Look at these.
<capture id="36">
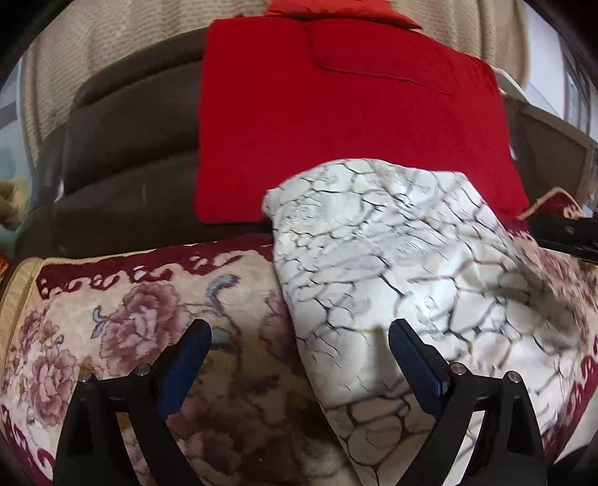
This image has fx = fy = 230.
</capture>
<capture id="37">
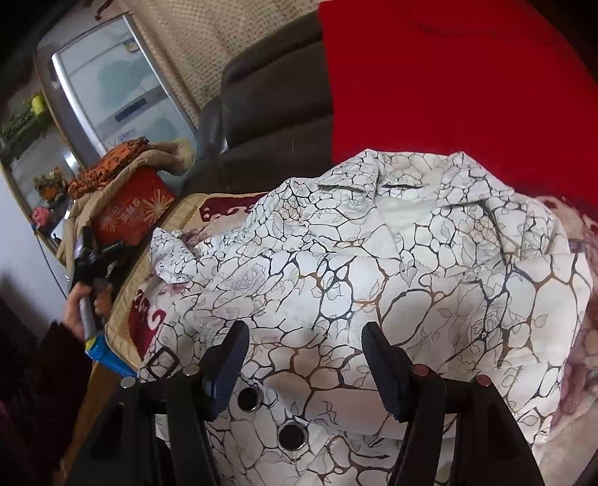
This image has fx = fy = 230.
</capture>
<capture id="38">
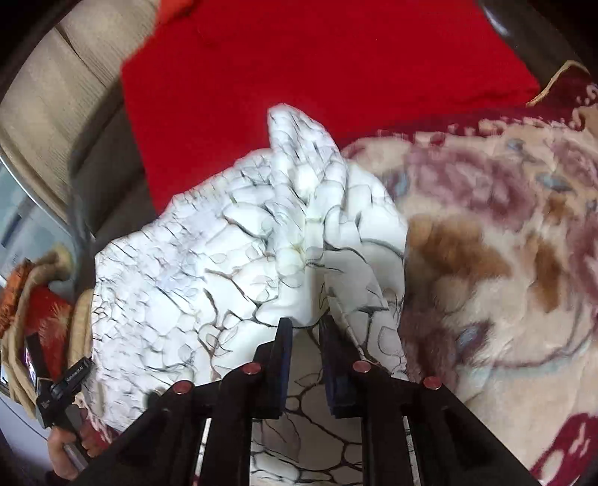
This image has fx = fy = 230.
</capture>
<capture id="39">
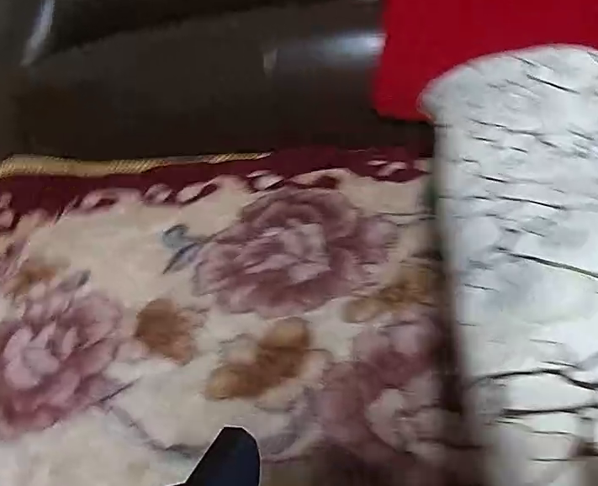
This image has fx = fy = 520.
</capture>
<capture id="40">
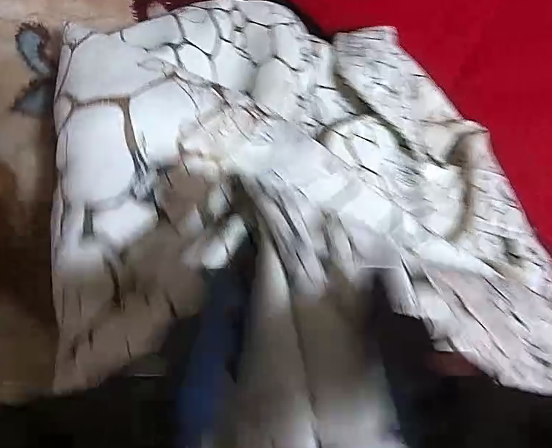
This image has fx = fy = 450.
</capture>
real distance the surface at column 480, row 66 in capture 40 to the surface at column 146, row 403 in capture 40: 48.0 centimetres
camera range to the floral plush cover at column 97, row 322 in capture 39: 33.2 centimetres
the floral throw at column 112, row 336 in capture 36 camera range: 19.8 centimetres
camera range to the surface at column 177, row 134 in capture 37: 92.4 centimetres
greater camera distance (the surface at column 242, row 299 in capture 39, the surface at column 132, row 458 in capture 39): The surface at column 242, row 299 in capture 39
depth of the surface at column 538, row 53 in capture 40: 44.6 centimetres
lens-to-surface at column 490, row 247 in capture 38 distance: 11.0 centimetres
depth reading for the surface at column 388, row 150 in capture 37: 37.6 centimetres
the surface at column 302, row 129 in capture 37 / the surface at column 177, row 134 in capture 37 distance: 85.7 centimetres
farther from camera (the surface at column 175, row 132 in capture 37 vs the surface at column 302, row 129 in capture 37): The surface at column 175, row 132 in capture 37
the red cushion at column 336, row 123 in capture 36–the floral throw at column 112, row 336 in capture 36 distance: 49.2 centimetres
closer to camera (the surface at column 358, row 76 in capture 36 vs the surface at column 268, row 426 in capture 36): The surface at column 268, row 426 in capture 36
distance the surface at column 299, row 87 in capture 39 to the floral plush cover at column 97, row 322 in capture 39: 30.4 centimetres
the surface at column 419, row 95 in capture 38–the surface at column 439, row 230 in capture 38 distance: 29.8 centimetres
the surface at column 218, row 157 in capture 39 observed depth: 52.1 centimetres
